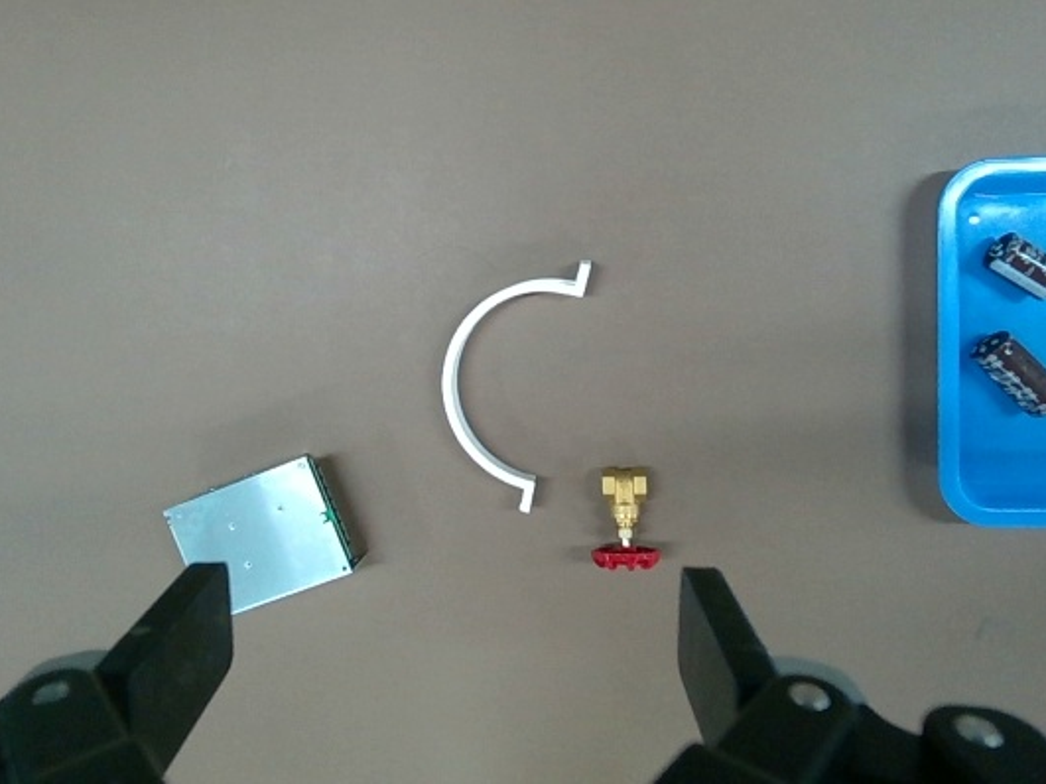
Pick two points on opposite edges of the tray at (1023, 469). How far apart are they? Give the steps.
Physical span ≈ 25.9 cm
Opposite edges: (1032, 158), (1032, 524)
Span in pixels = 524 − 158 = 366 px
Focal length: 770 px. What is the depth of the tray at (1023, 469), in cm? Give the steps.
Depth = focal length × physical span ÷ span in pixels = 770 × 25.9 ÷ 366 = 54.5 cm
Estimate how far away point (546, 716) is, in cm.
62.1
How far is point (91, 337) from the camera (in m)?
0.64
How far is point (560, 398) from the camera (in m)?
0.60
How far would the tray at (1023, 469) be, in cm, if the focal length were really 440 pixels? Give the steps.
Depth = focal length × physical span ÷ span in pixels = 440 × 25.9 ÷ 366 = 31.1 cm
